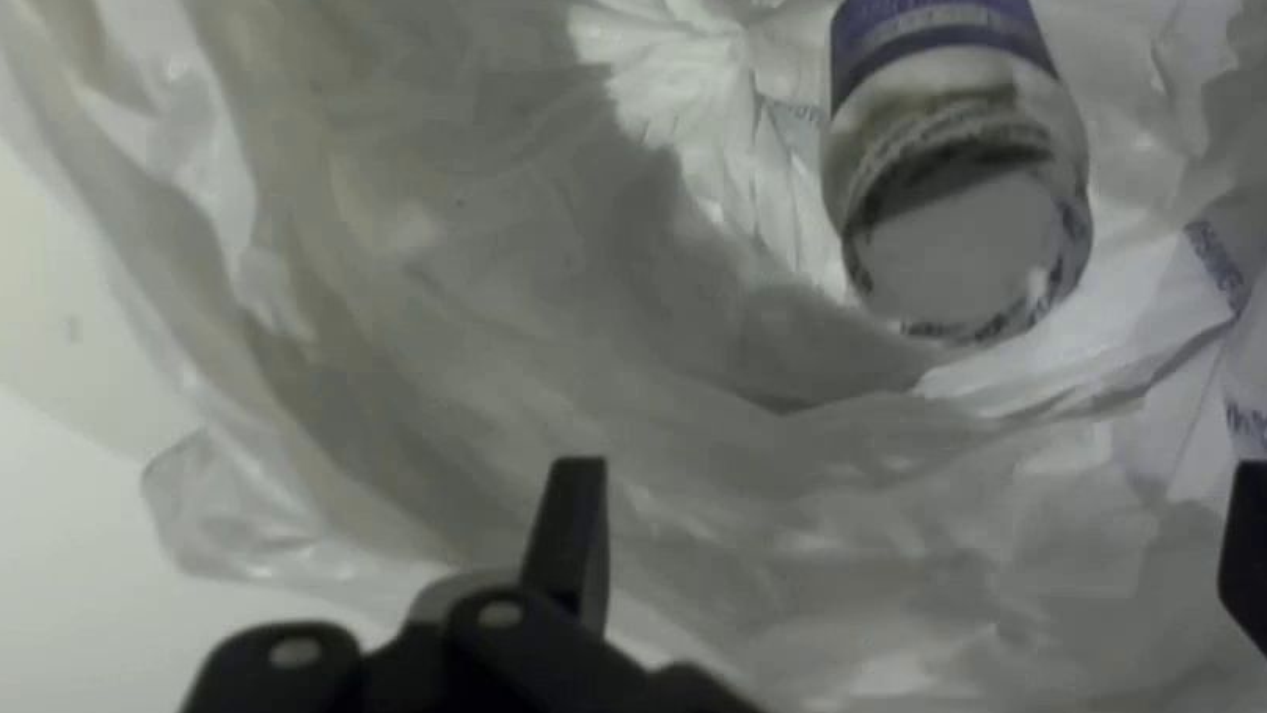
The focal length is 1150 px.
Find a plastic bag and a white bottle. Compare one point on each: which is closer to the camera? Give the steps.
Plastic bag: at (380, 22), depth ~ 25.2 cm
White bottle: at (953, 164), depth ~ 17.6 cm
Depths: 17.6 < 25.2
Closer to the camera: white bottle
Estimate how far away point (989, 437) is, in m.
0.282
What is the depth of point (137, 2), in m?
0.164
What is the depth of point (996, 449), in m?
0.281
